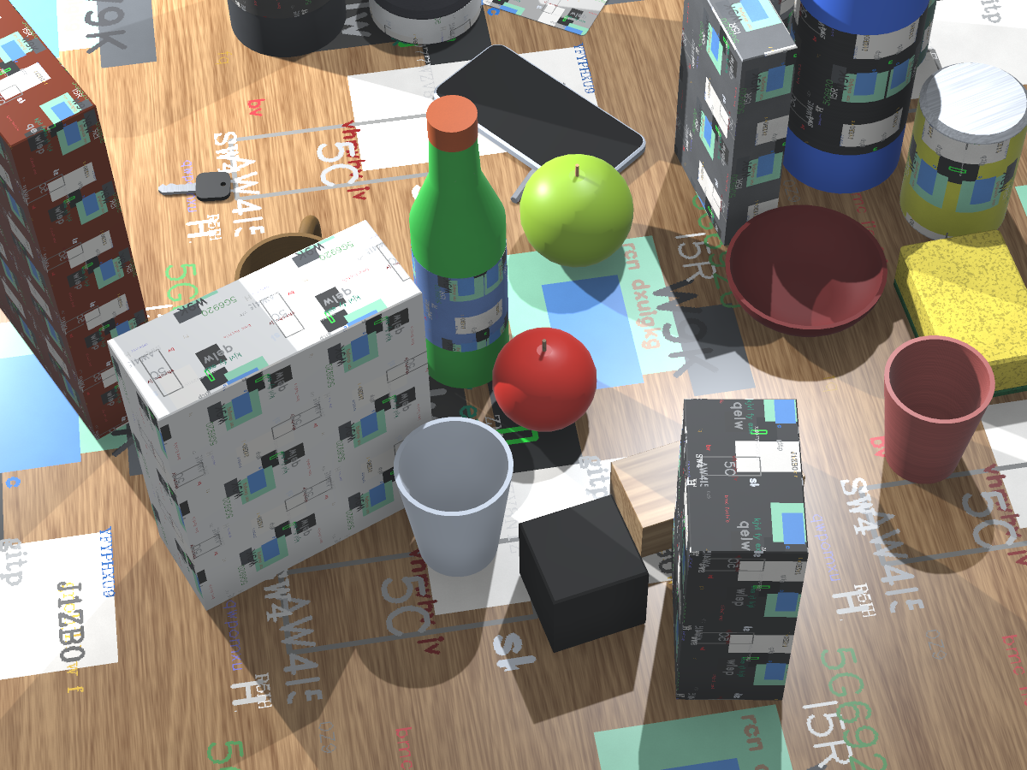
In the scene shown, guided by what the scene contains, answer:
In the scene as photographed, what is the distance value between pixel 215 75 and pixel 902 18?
1.697 feet

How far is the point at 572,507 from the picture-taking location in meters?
1.31

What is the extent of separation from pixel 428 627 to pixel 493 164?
1.255 feet

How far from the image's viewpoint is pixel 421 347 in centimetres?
126.4

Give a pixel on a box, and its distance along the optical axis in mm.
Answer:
(277, 410), 1229 mm

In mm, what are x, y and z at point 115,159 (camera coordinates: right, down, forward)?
(-287, -163, 1564)

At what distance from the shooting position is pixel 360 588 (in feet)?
4.42

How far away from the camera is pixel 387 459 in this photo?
1.33 m

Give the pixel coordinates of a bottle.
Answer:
(460, 251)

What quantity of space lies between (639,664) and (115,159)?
1.812 feet

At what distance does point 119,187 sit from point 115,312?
0.23m

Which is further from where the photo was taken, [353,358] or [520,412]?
[520,412]

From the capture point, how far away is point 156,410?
1.18 meters

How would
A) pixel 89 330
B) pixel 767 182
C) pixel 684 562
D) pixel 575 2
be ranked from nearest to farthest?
pixel 684 562
pixel 89 330
pixel 767 182
pixel 575 2

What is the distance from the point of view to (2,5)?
1.25 m

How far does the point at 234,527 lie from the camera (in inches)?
50.79

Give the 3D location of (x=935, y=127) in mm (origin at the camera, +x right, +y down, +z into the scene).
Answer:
(278, -169, 1426)

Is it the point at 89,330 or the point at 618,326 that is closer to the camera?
the point at 89,330

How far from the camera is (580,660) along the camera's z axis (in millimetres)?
1315
